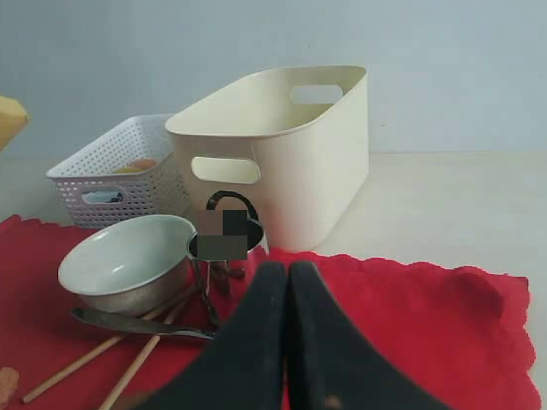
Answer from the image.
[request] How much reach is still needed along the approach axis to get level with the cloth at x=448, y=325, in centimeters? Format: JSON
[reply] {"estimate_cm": 17.1}
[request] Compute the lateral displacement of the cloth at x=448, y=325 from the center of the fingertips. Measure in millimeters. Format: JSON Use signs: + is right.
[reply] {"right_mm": 115}
